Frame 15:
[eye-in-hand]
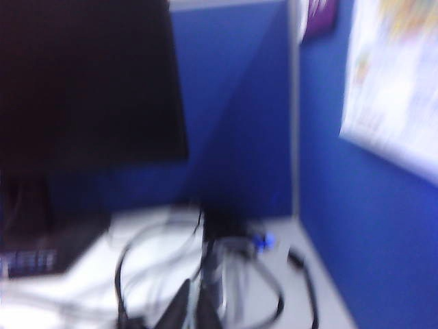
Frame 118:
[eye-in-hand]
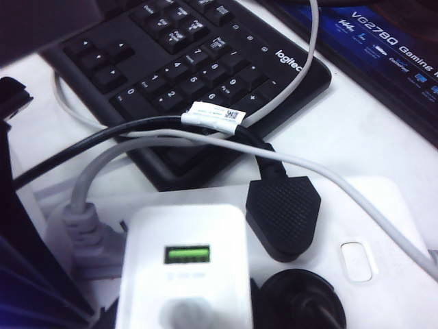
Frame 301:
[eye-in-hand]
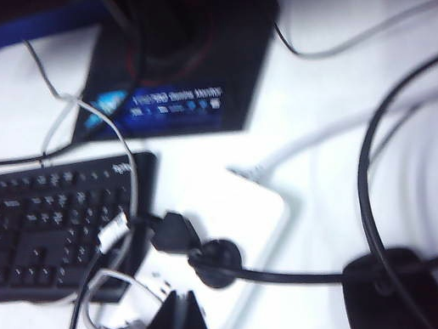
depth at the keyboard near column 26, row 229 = 424 millimetres
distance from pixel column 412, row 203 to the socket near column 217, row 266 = 153 millimetres
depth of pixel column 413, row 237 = 282 millimetres
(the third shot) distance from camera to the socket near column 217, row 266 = 263 millimetres
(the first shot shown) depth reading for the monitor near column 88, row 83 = 453 millimetres
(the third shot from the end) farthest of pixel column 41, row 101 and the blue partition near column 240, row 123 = the blue partition near column 240, row 123
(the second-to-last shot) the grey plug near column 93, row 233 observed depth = 126 millimetres
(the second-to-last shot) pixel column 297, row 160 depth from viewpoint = 144 millimetres
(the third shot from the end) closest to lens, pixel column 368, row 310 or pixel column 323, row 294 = pixel column 368, row 310
